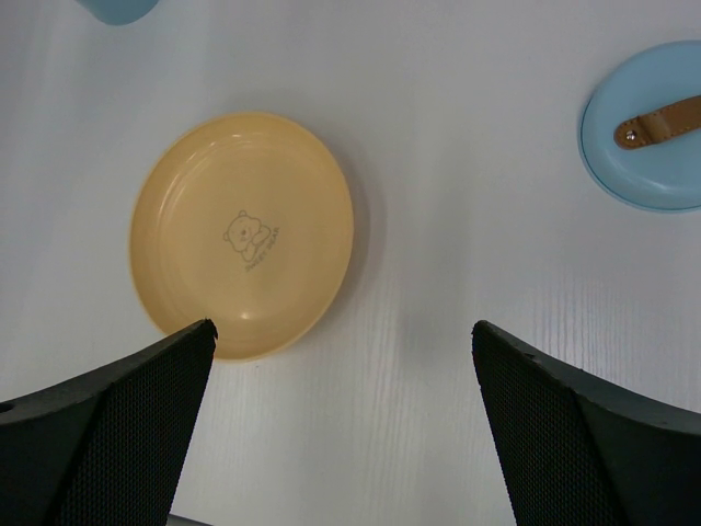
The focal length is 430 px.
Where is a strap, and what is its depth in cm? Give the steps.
Pixel: (675, 119)
Edge pixels: (655, 111), (665, 140)
Apparent size = √((665 - 655)² + (140 - 111)²) = 31 px
True size ≈ 1.8 cm
Distance = focal length × true size / apparent size = 430 × 1.8 / 31 = 25.0 cm
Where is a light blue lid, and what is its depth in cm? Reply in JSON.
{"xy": [653, 178], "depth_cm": 26.3}
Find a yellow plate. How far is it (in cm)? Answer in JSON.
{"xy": [242, 241], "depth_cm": 35.7}
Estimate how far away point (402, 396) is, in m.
0.31
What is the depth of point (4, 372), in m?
0.42
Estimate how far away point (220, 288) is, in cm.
35.8
